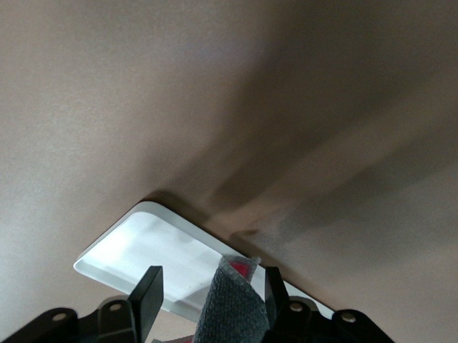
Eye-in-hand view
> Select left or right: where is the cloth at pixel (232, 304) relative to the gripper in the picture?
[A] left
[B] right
B
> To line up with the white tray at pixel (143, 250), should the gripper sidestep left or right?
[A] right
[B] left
B
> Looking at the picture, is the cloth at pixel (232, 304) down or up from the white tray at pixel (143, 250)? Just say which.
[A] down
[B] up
A
